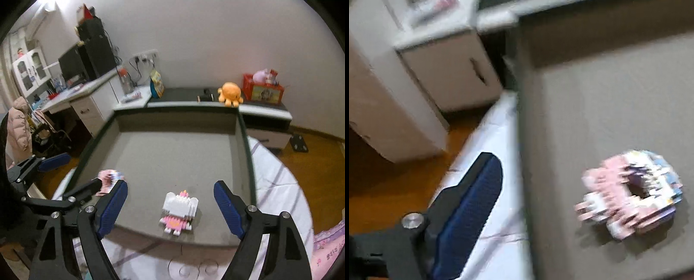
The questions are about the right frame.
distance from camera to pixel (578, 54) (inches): 11.3
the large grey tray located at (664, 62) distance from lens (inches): 10.0
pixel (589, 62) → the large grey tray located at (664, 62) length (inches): 2.8
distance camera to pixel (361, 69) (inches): 32.8
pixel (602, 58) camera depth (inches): 11.1
